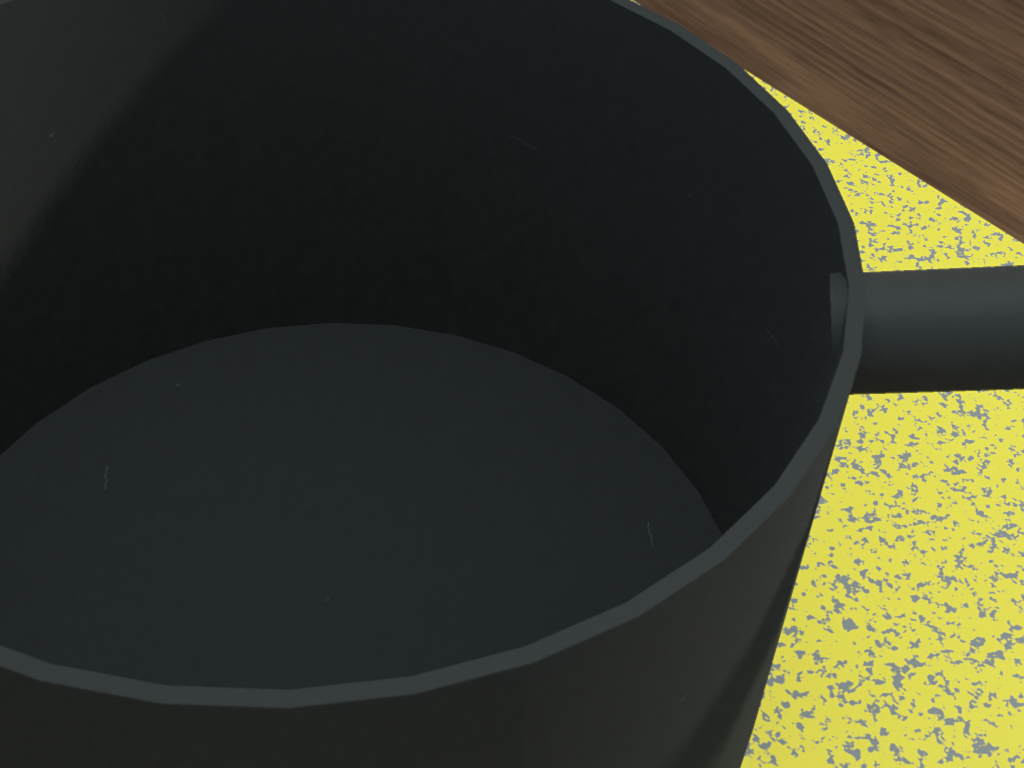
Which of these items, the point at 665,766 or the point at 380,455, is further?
the point at 380,455

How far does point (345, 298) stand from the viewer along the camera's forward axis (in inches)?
17.48

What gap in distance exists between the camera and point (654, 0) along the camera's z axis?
1803 millimetres

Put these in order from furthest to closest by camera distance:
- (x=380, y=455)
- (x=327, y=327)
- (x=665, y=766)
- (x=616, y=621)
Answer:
(x=327, y=327) > (x=380, y=455) > (x=665, y=766) > (x=616, y=621)

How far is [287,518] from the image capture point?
15.87 inches

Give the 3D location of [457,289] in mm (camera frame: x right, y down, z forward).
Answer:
(-14, -24, 437)

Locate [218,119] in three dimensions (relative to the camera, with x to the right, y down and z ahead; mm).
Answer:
(-68, -62, 400)

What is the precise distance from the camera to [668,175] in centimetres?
37.5

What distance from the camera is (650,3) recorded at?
179.9 cm

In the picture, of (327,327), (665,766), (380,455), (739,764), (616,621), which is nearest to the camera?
(616,621)

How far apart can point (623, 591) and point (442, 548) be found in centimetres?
4.3

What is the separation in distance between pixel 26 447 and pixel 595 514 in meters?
0.139

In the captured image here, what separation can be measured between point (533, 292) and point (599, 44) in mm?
77

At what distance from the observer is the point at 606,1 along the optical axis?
362mm

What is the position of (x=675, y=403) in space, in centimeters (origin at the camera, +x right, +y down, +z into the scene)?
(3.9, 0.5, 41.0)

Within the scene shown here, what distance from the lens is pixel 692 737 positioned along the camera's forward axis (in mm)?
297

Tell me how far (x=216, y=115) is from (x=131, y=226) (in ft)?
0.114

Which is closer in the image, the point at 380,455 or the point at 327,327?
the point at 380,455

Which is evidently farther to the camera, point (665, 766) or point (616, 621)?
point (665, 766)

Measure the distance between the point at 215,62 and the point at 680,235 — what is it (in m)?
0.112

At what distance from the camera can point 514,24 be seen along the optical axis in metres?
0.378

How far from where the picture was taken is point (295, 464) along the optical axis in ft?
1.361

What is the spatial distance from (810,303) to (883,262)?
0.158 metres
